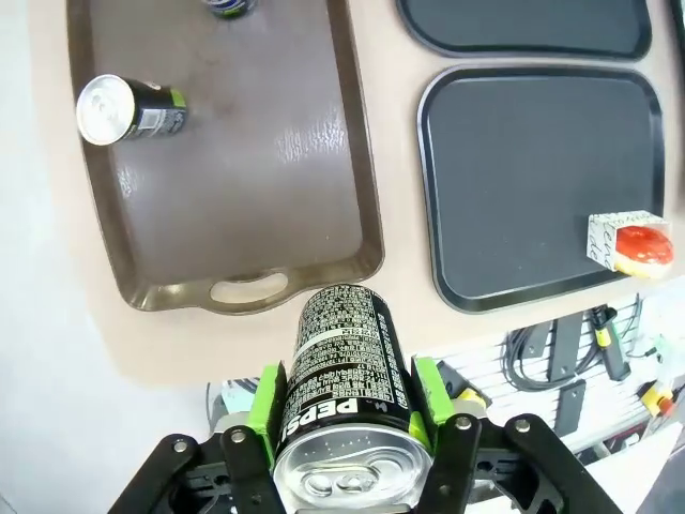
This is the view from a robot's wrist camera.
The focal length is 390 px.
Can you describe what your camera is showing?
A gripper with green-padded fingers holds a black Pepsi can near a table with a brown tray holding other cans and dark trays, one with a red and yellow item in a patterned box.

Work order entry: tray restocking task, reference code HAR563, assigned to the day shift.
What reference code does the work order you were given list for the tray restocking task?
The reference code is HAR563.

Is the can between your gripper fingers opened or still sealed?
Still sealed

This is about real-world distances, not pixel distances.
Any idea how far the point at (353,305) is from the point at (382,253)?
Measured in 3D, the distance from the point at (353,305) to the point at (382,253) is 8.0in.

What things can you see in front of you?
Cans, trays, a red and yellow item in a patterned box, cables

